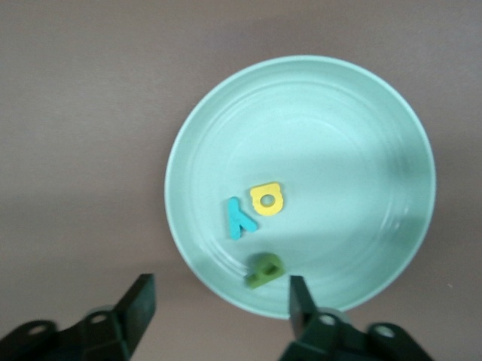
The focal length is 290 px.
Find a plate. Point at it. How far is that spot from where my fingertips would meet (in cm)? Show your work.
Where the fingertips would meet: pixel (223, 287), depth ≈ 16.4 cm
Plate: pixel (312, 124), depth ≈ 22.7 cm
Forward = object depth - fingertip depth = 22.7 - 16.4 = 6.3 cm
Right of the fingertips ≈ 6.5 cm
Down from the fingertips ≈ -10.4 cm
Straight-line distance = √(forward² + right² + down²) = √(6.3² + 6.5² + (-10.4)²) = 13.8 cm
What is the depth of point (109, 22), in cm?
22.4
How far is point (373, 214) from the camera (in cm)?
23.6
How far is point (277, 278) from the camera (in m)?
0.24
